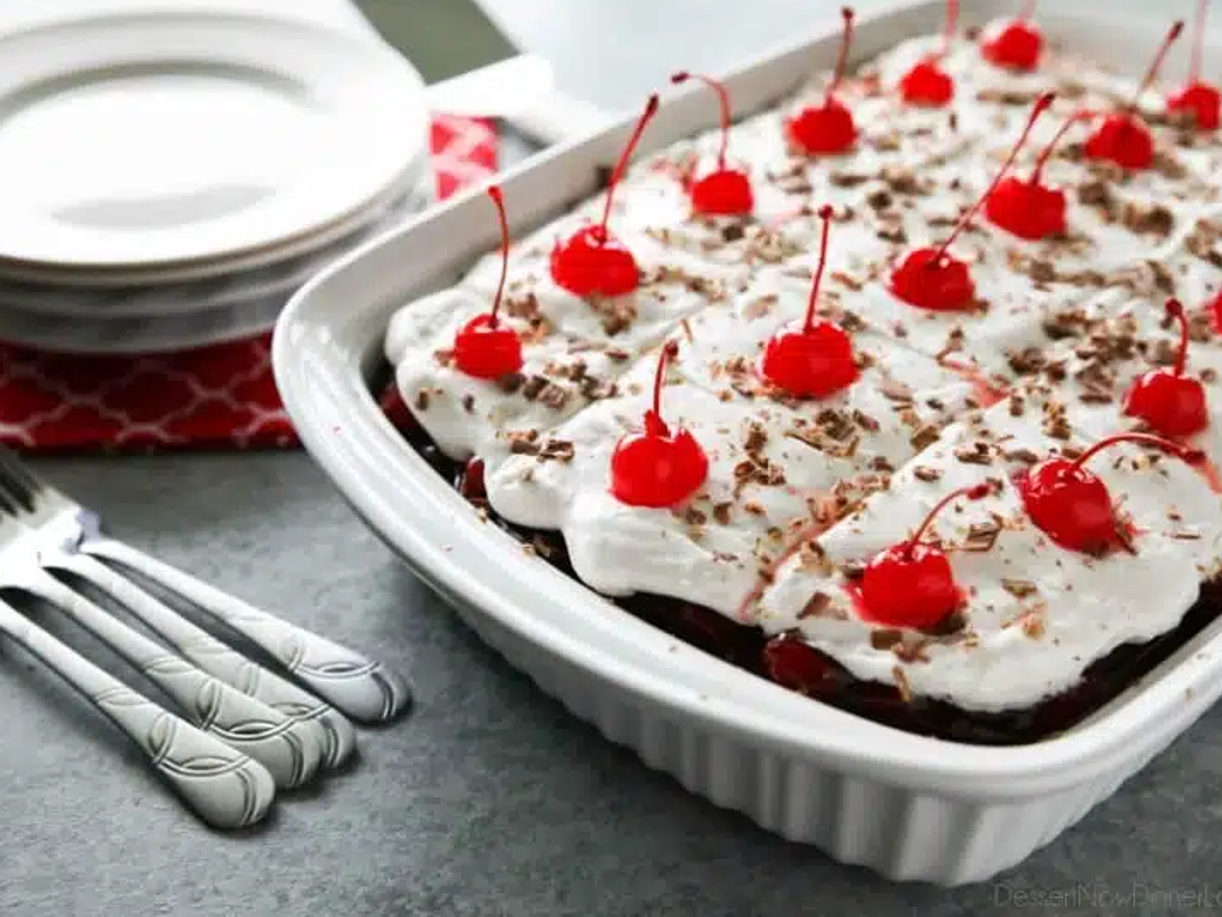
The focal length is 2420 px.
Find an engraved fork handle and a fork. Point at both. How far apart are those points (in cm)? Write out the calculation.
Engraved fork handle: at (280, 639), depth ≈ 60.5 cm
Fork: at (229, 610), depth ≈ 61.2 cm
Difference across the image ≈ 1.6 cm
Depth difference = 61.2 - 60.5 = 0.7 cm
Straight-line distance = √(difference across the image² + depth difference²) = √(1.6² + 0.7²) = 1.7 cm
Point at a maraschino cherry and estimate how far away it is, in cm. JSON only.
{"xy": [937, 263], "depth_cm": 64.9}
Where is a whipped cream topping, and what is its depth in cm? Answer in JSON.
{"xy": [912, 373], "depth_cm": 62.7}
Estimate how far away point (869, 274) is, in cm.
66.4
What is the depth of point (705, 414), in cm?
60.5
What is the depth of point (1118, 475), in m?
0.589
